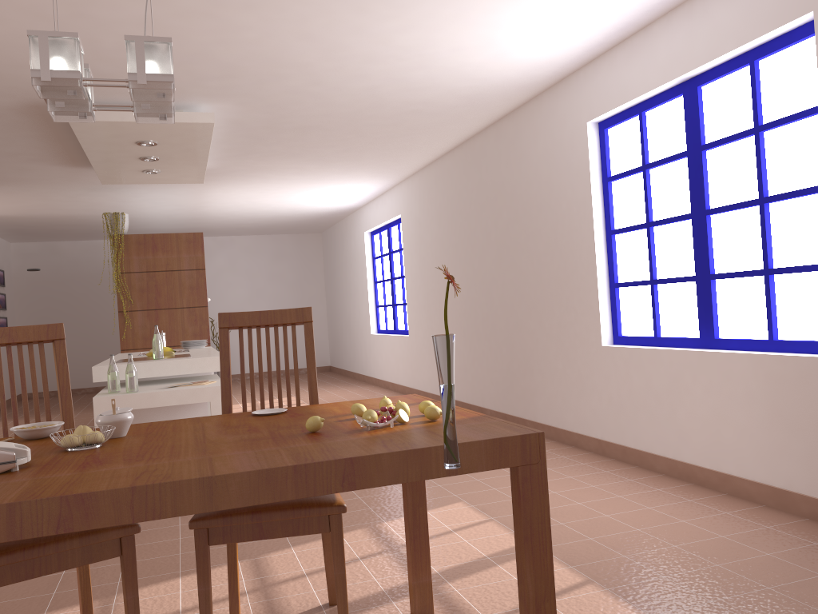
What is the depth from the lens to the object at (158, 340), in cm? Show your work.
Opposite edges: (157, 325), (157, 359)
Real size across the line of sight ≈ 23.2 cm
Size in pixels = 359 - 325 = 34 px
Focal length ≈ 710 px
Distance = focal length * real size / size in pixels = 710 * 23.2 / 34 = 484.5 cm
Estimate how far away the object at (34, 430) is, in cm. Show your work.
Opposite edges: (10, 430), (64, 423)
Real size across the line of sight ≈ 15.3 cm
Size in pixels = sqrt((64 - 10)^2 + (430 - 423)^2) = 54 px
Distance = focal length * real size / size in pixels = 710 * 15.3 / 54 = 201.2 cm
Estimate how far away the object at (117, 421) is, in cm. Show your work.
Opposite edges: (95, 419), (133, 419)
Real size across the line of sight ≈ 10.3 cm
Size in pixels = 133 - 95 = 38 px
Distance = focal length * real size / size in pixels = 710 * 10.3 / 38 = 192.4 cm
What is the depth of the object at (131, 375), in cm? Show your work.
Opposite edges: (131, 353), (131, 392)
Real size across the line of sight ≈ 22.9 cm
Size in pixels = 392 - 353 = 39 px
Distance = focal length * real size / size in pixels = 710 * 22.9 / 39 = 416.9 cm
